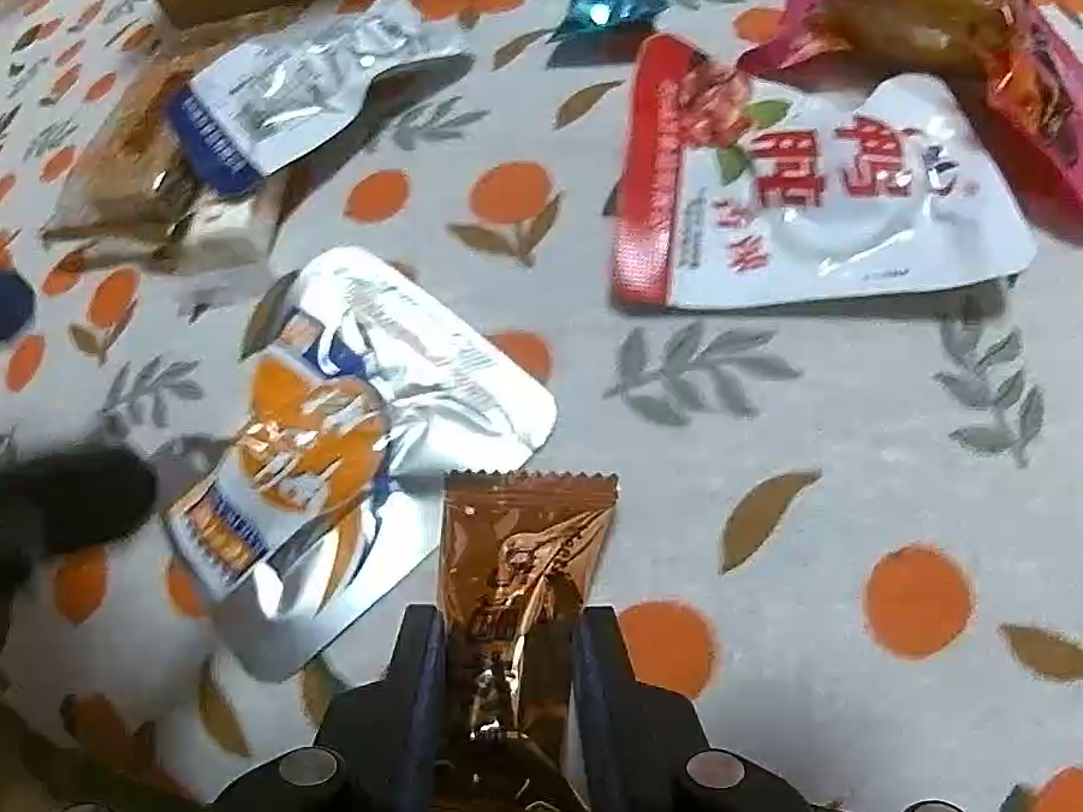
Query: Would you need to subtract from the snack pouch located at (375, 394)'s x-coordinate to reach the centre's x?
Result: no
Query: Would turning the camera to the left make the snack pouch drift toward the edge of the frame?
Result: no
